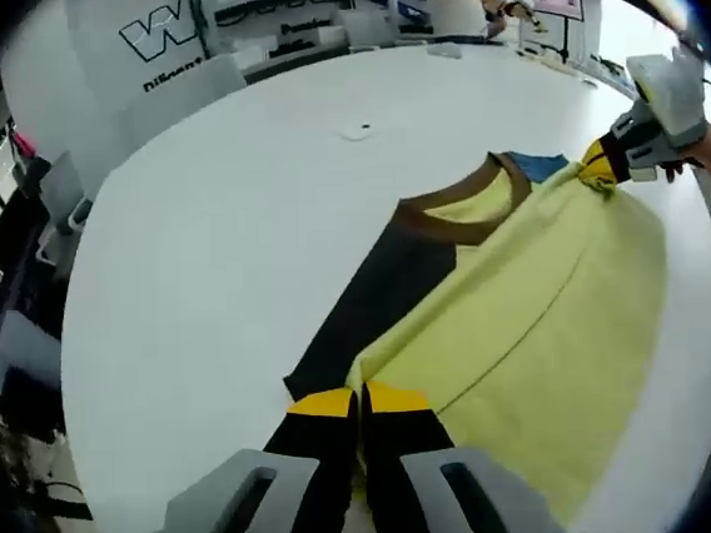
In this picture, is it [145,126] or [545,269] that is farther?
[145,126]

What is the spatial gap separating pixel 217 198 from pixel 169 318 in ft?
0.48

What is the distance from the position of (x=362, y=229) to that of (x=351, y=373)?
0.11m

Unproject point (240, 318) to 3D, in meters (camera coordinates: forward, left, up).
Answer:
(0.154, 0.072, -0.033)

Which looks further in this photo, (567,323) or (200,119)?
(200,119)

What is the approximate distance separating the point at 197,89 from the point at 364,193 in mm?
800

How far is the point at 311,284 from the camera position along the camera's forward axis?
6.60 inches

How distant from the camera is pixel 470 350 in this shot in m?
0.12

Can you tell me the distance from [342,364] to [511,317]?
9.4 cm

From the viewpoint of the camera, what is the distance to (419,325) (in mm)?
130

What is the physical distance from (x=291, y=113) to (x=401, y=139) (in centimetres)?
25.5

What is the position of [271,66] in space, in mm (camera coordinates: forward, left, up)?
(1356, 565, 1353)

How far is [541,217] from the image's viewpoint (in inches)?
6.22

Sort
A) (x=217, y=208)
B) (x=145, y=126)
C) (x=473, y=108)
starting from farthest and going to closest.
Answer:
(x=145, y=126), (x=473, y=108), (x=217, y=208)

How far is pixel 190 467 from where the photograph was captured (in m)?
0.09

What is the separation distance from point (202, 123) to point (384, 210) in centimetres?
61.8

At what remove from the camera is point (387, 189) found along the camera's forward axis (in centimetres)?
22.9

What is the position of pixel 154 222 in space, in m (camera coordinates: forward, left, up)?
(0.243, 0.235, 0.053)

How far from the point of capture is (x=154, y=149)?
0.48m

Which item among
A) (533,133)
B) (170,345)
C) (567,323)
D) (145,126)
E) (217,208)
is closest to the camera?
(567,323)

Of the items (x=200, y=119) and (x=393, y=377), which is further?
(x=200, y=119)

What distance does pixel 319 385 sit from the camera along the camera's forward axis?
4.72 inches

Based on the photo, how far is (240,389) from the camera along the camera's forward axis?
12.4 centimetres
